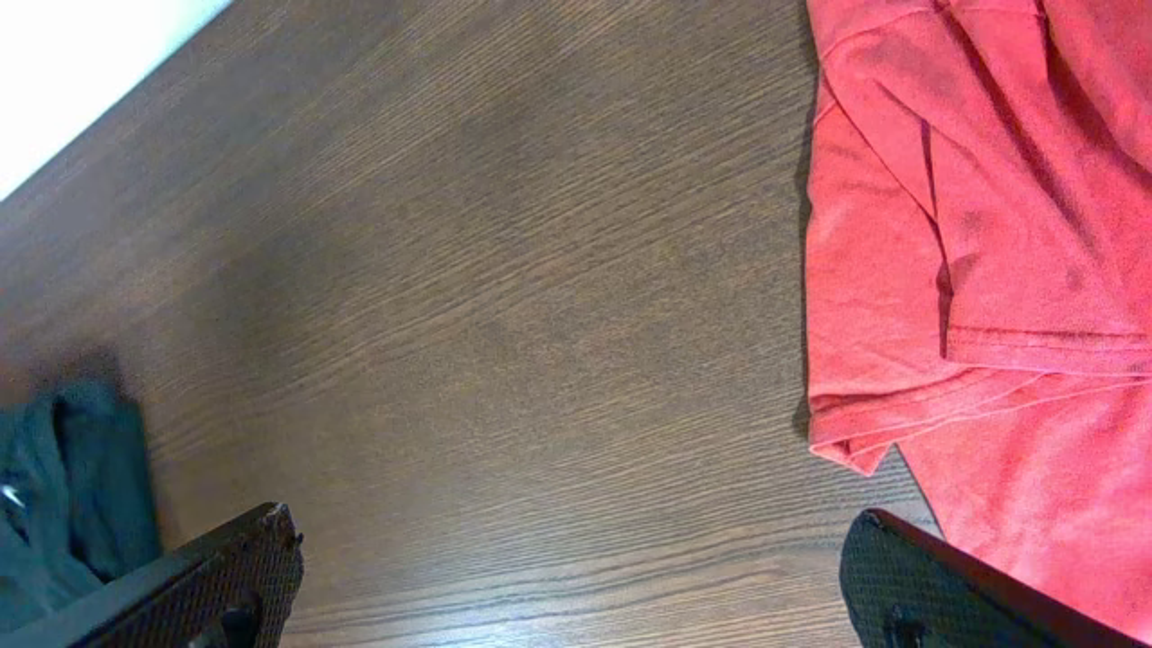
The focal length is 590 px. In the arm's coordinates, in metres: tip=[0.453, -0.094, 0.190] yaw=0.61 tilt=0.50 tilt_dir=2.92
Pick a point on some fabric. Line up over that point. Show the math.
Fabric: pixel (978, 272)
Where the gripper would land: (716, 372)
Offset right in the image: about 0.102 m
Offset up in the image: about 0.047 m
Image right, in the arm's axes = (cos(yaw), sin(yaw)) = (cos(0.61), sin(0.61)) = (0.820, 0.573)
Image up, in the arm's axes = (-sin(yaw), cos(yaw)) = (-0.573, 0.820)
Move = offset right * image right + offset up * image up = 0.102 * (0.820, 0.573) + 0.047 * (-0.573, 0.820) = (0.057, 0.097) m
Goal = tip + move = (0.453, -0.094) + (0.057, 0.097) = (0.510, 0.003) m
Distance to move = sqrt(0.057^2 + 0.097^2) = 0.113 m
Lined up before the move (within 0.02 m)? 0.113 >= 0.02, so no
